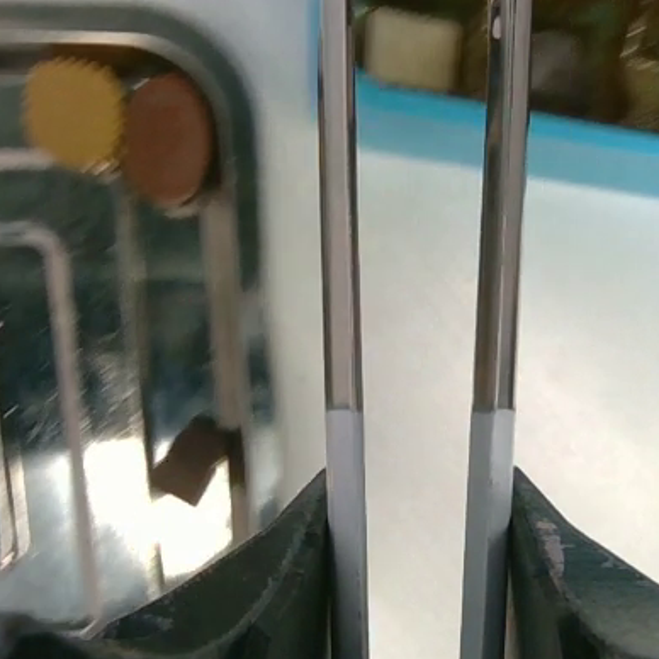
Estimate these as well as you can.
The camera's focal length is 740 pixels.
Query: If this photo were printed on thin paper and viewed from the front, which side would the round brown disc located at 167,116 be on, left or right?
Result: left
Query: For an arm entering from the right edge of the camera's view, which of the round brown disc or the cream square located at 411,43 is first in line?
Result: the cream square
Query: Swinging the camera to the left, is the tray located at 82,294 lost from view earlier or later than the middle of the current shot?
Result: later
